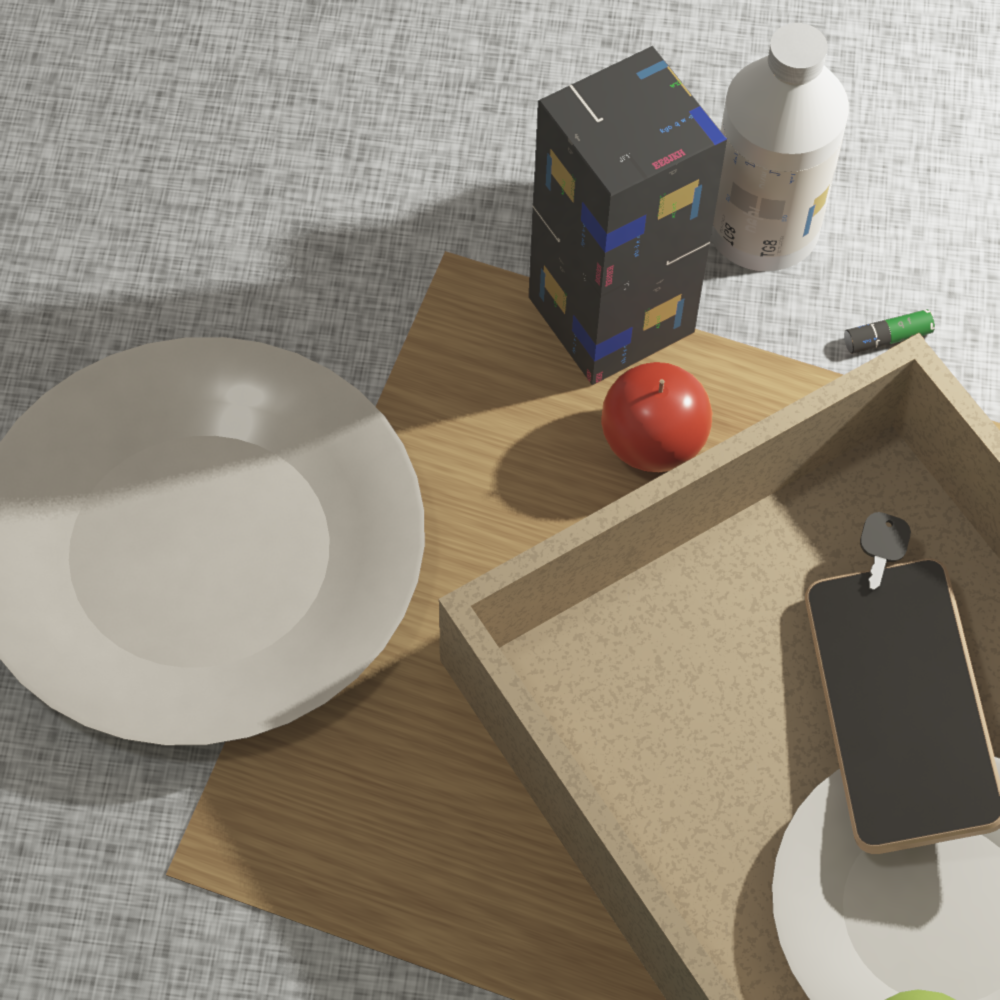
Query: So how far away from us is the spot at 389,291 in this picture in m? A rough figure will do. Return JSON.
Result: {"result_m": 1.3}
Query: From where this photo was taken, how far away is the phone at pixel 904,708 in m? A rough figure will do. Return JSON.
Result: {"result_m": 1.2}
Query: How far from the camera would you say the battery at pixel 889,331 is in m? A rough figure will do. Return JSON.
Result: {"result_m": 1.3}
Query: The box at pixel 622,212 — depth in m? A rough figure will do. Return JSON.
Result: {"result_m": 1.2}
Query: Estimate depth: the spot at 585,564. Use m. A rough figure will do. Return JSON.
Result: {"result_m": 1.2}
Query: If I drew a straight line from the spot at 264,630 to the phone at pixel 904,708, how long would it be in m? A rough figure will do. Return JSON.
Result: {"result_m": 0.3}
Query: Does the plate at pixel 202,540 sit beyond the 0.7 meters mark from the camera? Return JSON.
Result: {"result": true}
